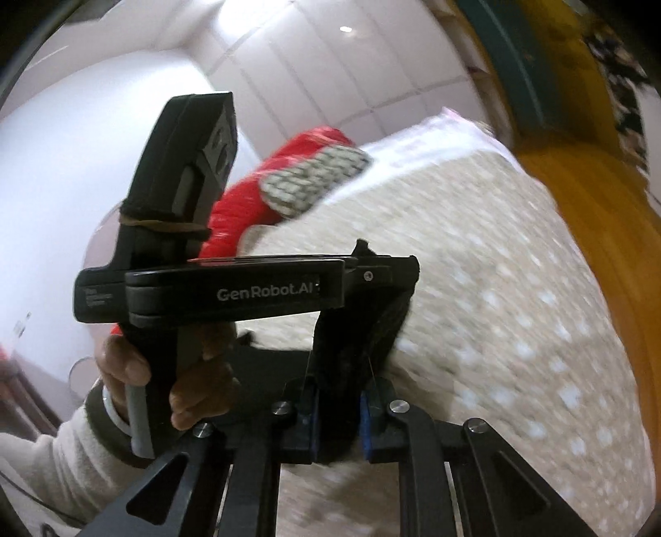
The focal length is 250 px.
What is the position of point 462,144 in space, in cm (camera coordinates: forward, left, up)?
(59.2, -38.7, 44.3)

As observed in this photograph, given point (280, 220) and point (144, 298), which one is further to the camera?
point (280, 220)

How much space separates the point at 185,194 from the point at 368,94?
2.158 metres

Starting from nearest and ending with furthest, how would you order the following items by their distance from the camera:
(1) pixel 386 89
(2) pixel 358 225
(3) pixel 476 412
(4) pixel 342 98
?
(3) pixel 476 412 → (2) pixel 358 225 → (1) pixel 386 89 → (4) pixel 342 98

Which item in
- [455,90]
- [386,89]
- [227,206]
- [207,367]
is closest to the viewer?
[207,367]

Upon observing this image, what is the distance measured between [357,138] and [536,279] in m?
2.152

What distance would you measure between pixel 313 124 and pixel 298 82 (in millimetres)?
443

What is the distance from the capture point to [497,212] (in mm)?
278

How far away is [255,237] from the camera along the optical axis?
32.07 inches

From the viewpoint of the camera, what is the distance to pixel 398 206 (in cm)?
45.1

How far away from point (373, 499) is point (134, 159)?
228.9cm

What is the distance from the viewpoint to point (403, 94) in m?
1.477

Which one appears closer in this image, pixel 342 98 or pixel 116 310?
pixel 116 310

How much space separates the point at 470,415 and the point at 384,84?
85.53 inches

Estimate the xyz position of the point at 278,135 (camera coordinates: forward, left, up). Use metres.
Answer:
(2.072, 0.520, 1.513)

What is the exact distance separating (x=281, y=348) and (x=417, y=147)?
32.93 inches

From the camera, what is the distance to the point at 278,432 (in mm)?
72

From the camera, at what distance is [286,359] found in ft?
0.912

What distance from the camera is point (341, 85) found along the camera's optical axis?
5.118 feet

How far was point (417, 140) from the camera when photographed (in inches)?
33.98

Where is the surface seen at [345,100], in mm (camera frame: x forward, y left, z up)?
(1656, -111, 1579)

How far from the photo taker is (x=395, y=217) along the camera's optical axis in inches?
16.60

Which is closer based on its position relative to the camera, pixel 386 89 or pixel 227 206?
pixel 227 206
